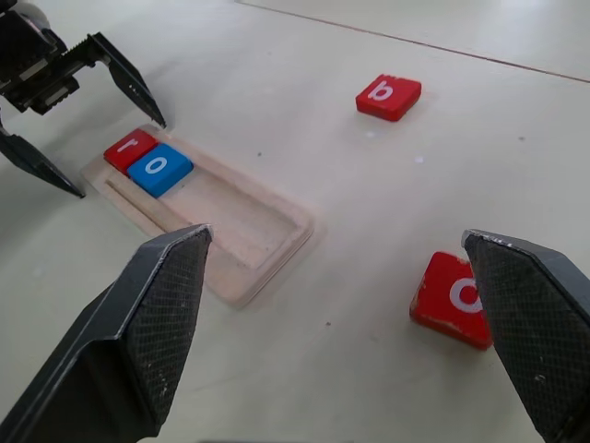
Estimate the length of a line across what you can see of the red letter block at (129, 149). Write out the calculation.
Real size: about 3.3 cm
Edge pixels: (113, 166), (146, 133)
Size in pixels = sqrt((146 - 113)^2 + (166 - 133)^2) = 47 px
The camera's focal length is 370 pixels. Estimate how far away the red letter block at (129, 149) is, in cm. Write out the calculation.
Distance from the camera = focal length * real size / size in pixels = 370 * 3.3 / 47 = 26.0 cm
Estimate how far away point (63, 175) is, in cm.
23.8
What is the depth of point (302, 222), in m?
0.184
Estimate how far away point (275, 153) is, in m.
0.221
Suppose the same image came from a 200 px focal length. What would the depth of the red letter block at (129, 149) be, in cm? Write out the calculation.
Distance from the camera = focal length * real size / size in pixels = 200 * 3.3 / 47 = 14.0 cm
